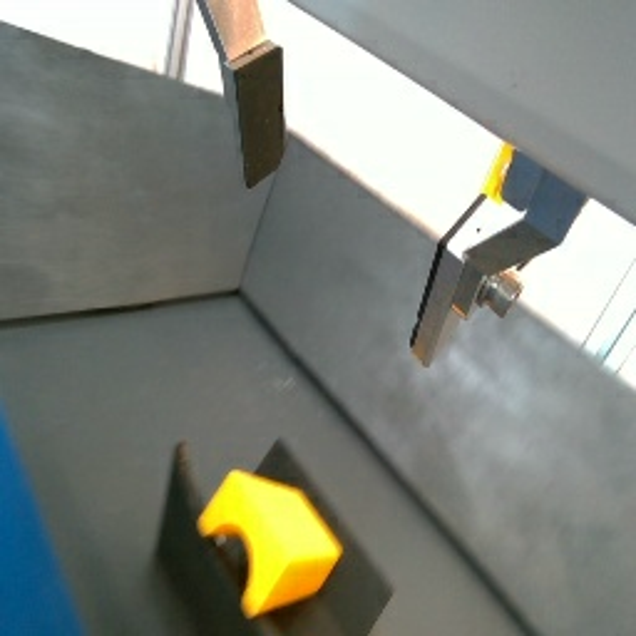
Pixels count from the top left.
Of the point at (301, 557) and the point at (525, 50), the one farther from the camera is the point at (301, 557).
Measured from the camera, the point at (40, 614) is 17 centimeters away.
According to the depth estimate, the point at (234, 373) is 41 centimeters from the camera.
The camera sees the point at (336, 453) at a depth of 39 centimeters.
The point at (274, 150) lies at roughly 15 centimeters from the camera.
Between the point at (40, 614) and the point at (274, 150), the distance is 18 centimeters.
